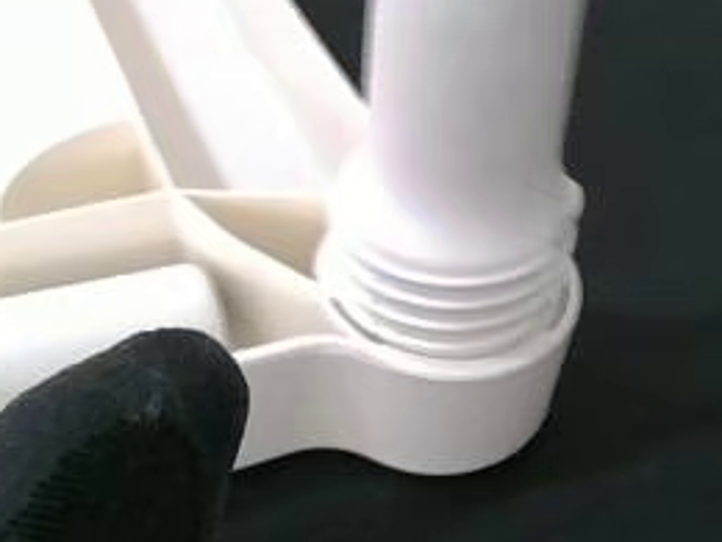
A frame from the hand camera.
ok so the surface at <254, 126> and the surface at <551, 343>, which one is further away from the camera in this shot
Use a full sentence.
Comparing how far the surface at <254, 126> and the surface at <551, 343> are from the camera, the farther is the surface at <254, 126>.
Depth of the surface at <434, 204> from the viewer? Tell me briefly.
The surface at <434, 204> lies at roughly 217mm from the camera.
The surface at <204, 70> and the surface at <590, 434>: which one is nearer to the camera? Use a full sentence.
Looking at the surface at <204, 70> and the surface at <590, 434>, what sits nearer the lens is the surface at <590, 434>.
What's the distance to the surface at <562, 407> from the camera position? Use a full sentence.
The image puts the surface at <562, 407> at a depth of 268mm.
I want to know how far the surface at <331, 479> is from the camera. Tell me briefly.
The depth of the surface at <331, 479> is 252mm.
Straight-line distance, the surface at <562, 407> to the surface at <551, 343>? Use a full sentence.
Measured in 3D, the distance from the surface at <562, 407> to the surface at <551, 343> is 35mm.
I'd like to know the distance between the surface at <254, 126> and the surface at <204, 70>. Use a full sentence.
The estimated distance from the surface at <204, 70> to the surface at <254, 126> is 31mm.
